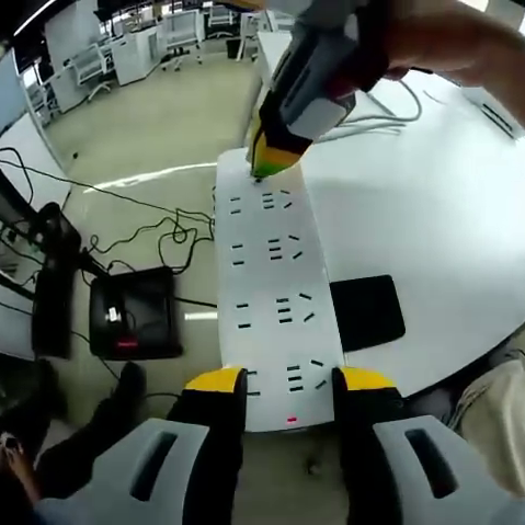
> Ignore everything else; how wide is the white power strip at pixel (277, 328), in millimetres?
71 millimetres
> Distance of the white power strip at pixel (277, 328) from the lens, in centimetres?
13.4 centimetres
